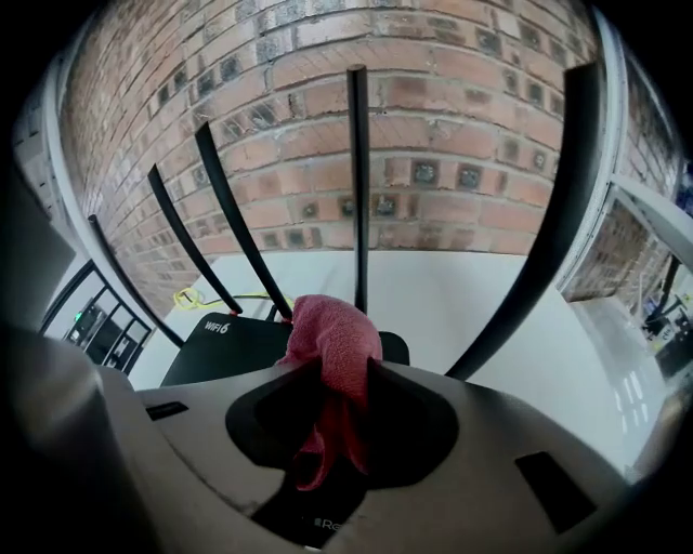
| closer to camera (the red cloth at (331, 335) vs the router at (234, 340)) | the red cloth |
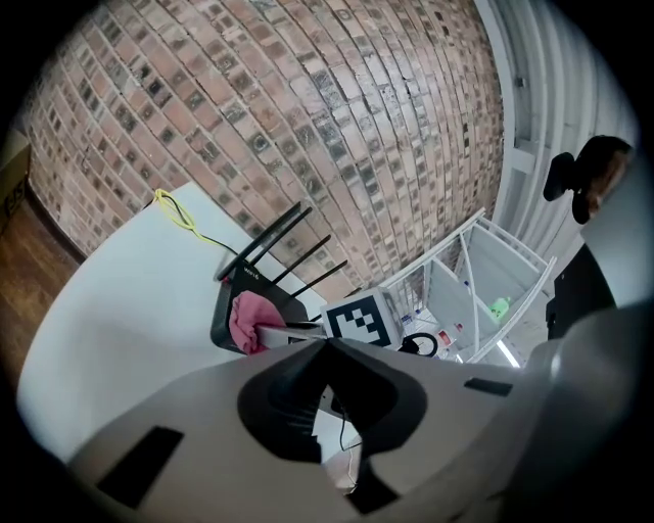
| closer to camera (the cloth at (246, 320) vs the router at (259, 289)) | the cloth |
